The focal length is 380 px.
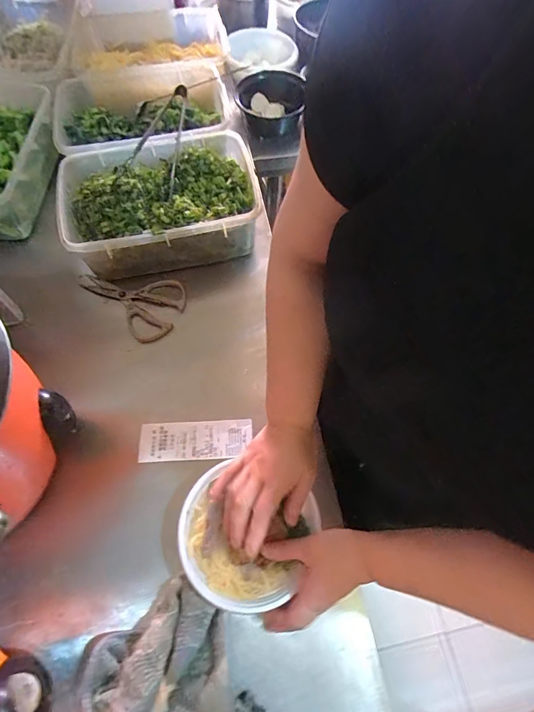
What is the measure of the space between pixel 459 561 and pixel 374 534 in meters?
0.09

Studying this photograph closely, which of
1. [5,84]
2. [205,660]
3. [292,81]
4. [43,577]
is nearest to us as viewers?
[205,660]

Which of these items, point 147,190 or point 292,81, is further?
point 292,81

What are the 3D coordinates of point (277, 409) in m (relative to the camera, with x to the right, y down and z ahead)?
(0.013, 0.063, 0.456)

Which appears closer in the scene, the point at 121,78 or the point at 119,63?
the point at 121,78

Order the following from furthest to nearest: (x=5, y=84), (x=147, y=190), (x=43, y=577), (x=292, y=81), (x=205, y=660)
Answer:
1. (x=292, y=81)
2. (x=5, y=84)
3. (x=147, y=190)
4. (x=43, y=577)
5. (x=205, y=660)

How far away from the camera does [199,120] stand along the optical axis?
78.5cm

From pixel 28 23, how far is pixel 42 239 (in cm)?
59.3

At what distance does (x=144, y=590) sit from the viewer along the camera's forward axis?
46.9 centimetres

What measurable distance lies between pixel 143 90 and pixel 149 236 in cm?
46.9

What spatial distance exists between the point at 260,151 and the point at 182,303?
0.44 metres

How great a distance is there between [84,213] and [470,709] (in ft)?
4.73

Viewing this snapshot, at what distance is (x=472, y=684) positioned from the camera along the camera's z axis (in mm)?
1011

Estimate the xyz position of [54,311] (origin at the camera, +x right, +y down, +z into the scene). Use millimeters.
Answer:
(-357, -75, 645)

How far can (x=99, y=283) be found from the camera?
2.112ft

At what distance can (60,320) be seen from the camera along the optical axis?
0.65m

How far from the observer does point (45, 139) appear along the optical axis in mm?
699

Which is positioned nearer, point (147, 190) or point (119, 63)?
point (147, 190)

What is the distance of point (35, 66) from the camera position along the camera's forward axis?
90.8 cm

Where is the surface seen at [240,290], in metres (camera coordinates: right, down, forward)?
(-0.045, -0.112, 0.660)

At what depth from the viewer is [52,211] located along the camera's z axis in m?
0.73

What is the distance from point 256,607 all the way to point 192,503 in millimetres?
133

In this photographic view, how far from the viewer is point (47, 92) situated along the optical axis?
2.451 feet
